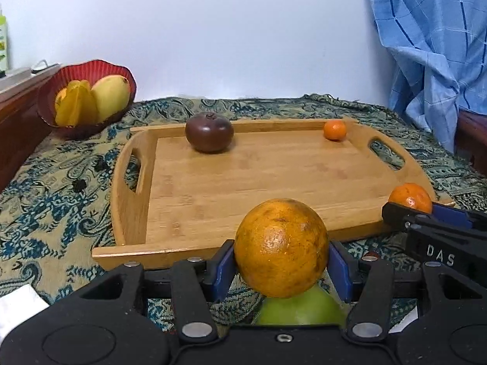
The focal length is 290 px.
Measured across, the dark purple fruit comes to 7 centimeters.
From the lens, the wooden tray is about 30 centimeters away.
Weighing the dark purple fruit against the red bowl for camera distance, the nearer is the dark purple fruit.
